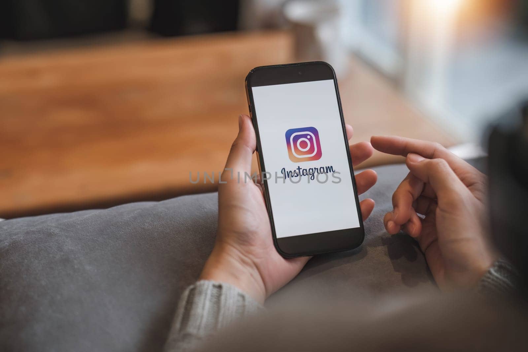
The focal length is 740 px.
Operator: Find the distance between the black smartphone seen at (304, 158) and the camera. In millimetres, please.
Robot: 549 millimetres
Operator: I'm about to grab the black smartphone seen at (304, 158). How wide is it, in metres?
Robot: 0.067 metres
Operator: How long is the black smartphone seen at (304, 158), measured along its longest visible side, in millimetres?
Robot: 142 millimetres
